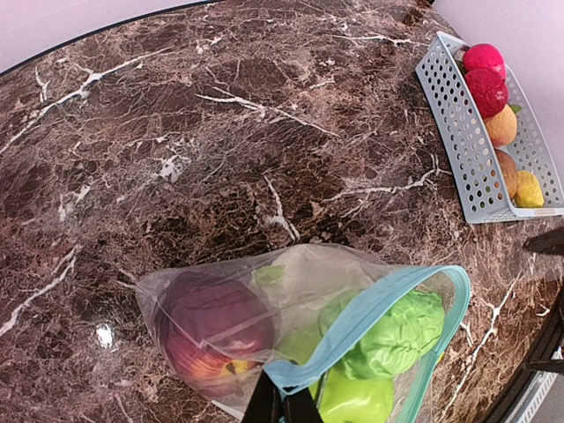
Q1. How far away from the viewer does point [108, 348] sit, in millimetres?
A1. 219 mm

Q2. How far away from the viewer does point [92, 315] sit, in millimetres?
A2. 224 mm

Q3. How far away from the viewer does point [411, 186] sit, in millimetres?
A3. 346 mm

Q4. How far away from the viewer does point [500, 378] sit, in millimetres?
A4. 298 mm

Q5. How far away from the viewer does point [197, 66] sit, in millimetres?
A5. 326 mm

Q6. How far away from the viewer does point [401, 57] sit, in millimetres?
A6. 429 mm

